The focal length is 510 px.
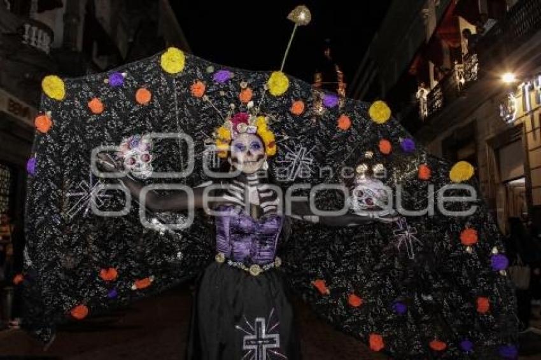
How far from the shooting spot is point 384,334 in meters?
4.20

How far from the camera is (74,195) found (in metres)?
3.92

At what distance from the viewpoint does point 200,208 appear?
12.5 ft

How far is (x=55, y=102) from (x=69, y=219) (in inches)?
35.0

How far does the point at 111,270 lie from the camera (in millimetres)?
3986

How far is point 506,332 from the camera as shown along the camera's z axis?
3939 millimetres

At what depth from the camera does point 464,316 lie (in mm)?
4098

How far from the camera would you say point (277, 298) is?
3.49 m

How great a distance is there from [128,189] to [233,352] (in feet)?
4.62

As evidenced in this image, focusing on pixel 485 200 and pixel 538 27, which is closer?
pixel 485 200

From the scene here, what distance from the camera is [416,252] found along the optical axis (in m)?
4.23

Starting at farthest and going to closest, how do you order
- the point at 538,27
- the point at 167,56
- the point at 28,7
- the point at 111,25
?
the point at 111,25, the point at 28,7, the point at 538,27, the point at 167,56

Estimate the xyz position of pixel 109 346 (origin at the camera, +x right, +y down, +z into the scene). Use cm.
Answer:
(-235, 242, 743)

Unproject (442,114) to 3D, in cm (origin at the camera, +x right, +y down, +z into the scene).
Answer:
(660, -252, 1959)

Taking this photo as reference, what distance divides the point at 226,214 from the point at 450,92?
16.8m

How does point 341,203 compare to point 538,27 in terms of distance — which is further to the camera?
point 538,27

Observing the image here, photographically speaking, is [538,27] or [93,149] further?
[538,27]

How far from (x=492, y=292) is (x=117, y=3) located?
2555 cm

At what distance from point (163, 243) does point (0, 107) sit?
12360mm

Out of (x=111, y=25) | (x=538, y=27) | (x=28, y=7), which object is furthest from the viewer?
(x=111, y=25)

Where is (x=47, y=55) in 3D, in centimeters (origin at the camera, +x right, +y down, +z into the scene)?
(-723, -405, 1656)

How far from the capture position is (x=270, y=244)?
3.59m

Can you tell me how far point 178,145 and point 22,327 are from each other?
1.75 metres
